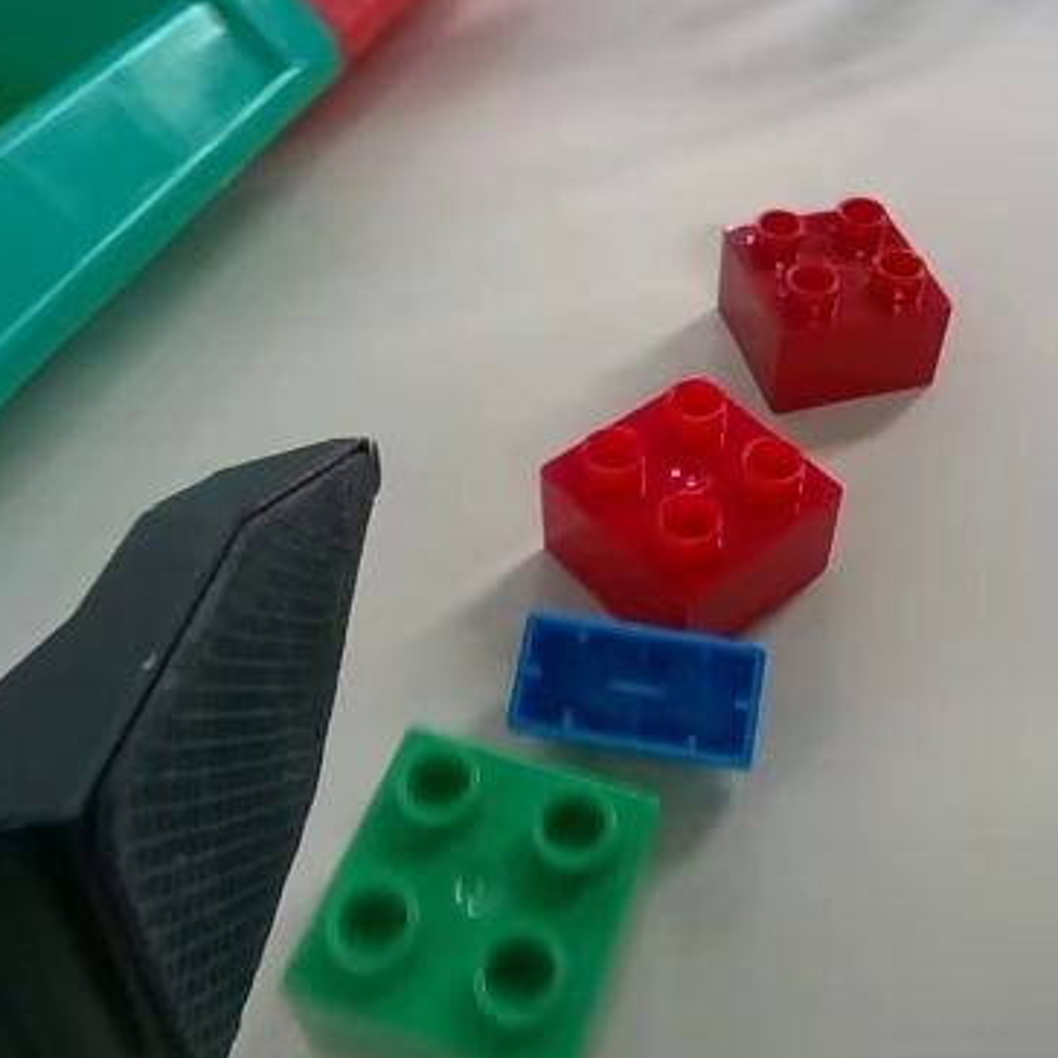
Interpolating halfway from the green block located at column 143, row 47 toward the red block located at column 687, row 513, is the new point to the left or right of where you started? right
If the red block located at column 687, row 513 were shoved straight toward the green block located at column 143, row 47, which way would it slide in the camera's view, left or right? left
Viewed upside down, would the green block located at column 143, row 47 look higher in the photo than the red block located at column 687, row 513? no
